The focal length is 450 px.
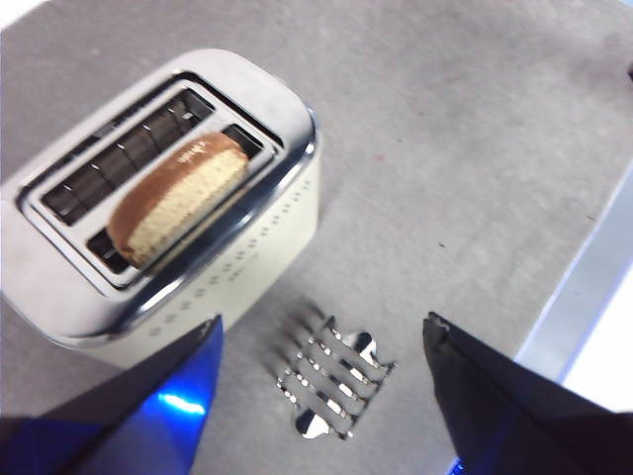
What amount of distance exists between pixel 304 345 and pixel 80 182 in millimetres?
256

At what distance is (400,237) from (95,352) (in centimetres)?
33.0

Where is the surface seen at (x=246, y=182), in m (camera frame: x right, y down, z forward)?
(-0.057, -0.041, 0.332)

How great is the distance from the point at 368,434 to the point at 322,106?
395 mm

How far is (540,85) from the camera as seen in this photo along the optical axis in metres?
0.607

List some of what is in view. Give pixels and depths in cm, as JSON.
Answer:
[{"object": "rack", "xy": [335, 376], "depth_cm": 45.2}]

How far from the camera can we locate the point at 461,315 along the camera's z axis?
1.569ft

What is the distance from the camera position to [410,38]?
0.639 metres

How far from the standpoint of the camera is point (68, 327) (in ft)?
0.947

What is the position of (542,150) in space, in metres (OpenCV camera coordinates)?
(0.273, -0.109, 0.564)

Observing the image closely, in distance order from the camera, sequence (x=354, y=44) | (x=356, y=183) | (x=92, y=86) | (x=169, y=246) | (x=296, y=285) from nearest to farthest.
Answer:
(x=169, y=246) → (x=296, y=285) → (x=356, y=183) → (x=92, y=86) → (x=354, y=44)

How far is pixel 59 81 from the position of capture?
590mm

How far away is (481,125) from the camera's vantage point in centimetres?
57.9

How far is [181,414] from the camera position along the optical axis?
3.11 inches

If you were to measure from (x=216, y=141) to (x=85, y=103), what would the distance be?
37.1 cm

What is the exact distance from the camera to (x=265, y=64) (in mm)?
613

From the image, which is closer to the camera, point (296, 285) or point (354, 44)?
point (296, 285)

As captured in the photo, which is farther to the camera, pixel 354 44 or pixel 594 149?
pixel 354 44
